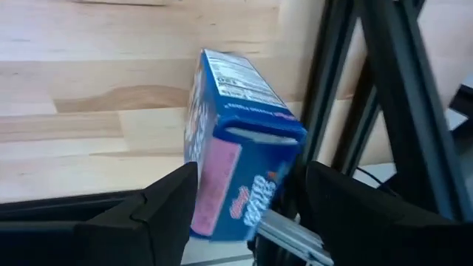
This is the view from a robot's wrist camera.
what correction lines the end effector up with the blue carton located at (245, 134)? horizontal and vertical
=> 0.6 cm to the left and 1.9 cm up
